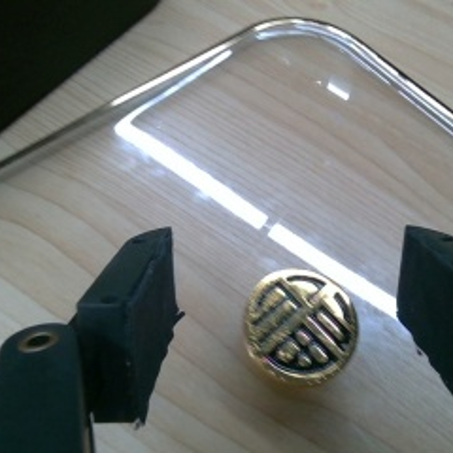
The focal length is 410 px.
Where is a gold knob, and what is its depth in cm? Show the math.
Position in the image: (302, 327)
Edge pixels: (246, 325), (357, 325)
Apparent size = 357 - 246 = 111 px
Real size ~ 3.2 cm
Distance from the camera = focal length * real size / apparent size = 410 * 3.2 / 111 = 11.8 cm
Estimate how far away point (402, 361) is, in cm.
14.1
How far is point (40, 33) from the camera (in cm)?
16.8
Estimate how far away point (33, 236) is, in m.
0.16
